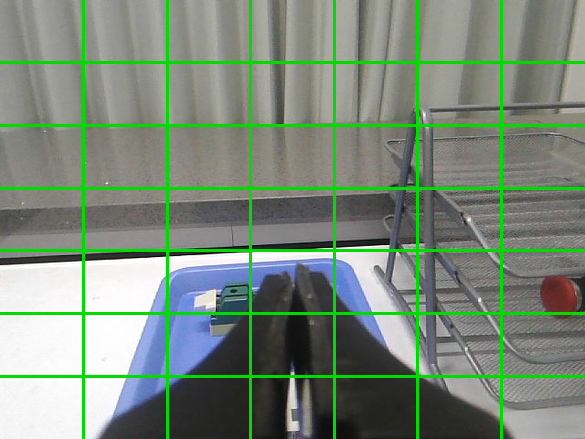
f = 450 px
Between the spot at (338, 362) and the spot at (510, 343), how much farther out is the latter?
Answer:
27.7 cm
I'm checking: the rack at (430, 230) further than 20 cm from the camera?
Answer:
yes
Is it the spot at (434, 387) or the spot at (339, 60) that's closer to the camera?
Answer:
the spot at (434, 387)
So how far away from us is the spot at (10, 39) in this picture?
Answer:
113.4 cm
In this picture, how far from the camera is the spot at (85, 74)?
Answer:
117.7 cm
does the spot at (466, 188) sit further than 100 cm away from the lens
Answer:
no
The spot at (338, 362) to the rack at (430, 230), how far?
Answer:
39.3 cm
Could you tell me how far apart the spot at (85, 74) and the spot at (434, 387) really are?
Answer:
129.5 cm
